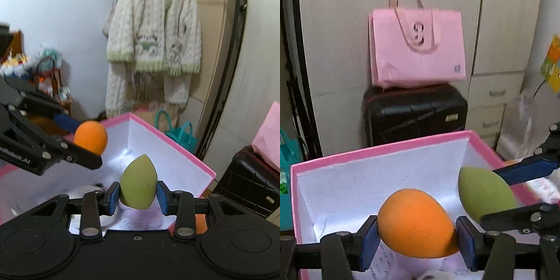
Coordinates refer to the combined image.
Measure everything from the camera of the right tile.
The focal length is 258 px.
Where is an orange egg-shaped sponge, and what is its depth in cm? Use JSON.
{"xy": [413, 222], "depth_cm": 12.6}
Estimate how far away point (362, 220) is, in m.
0.31
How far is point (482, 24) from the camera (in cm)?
94.3
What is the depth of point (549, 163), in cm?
17.6
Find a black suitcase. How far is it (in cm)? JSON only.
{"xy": [414, 114], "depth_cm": 83.6}
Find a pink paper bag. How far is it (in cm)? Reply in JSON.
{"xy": [418, 46], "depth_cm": 79.6}
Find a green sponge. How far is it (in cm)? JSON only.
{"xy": [482, 192], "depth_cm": 17.8}
